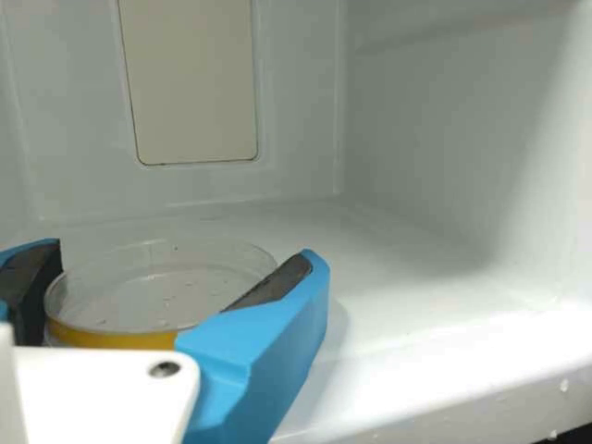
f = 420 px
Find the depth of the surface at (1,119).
about 26.0 cm

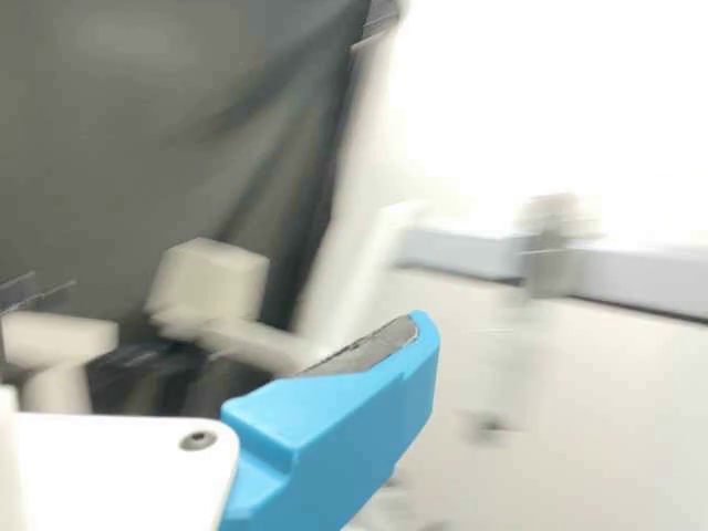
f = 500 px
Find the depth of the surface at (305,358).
about 44.3 cm

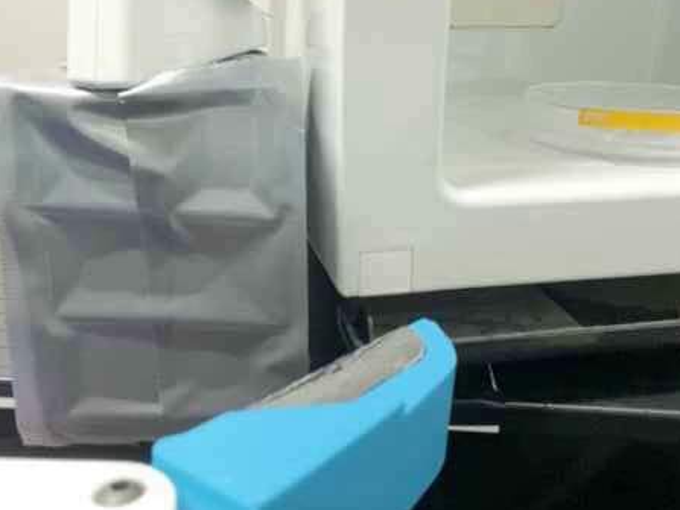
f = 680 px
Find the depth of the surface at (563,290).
about 28.1 cm

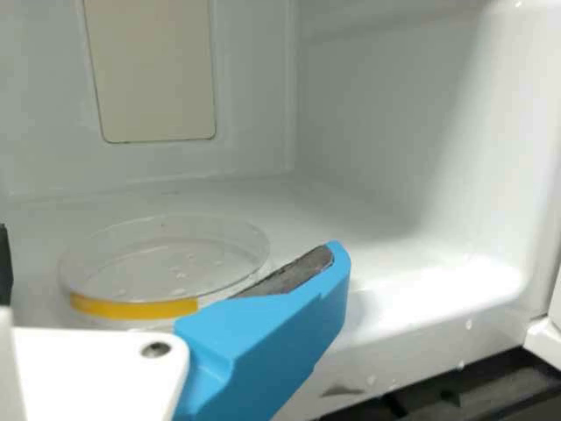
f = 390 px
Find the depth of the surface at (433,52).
about 23.9 cm

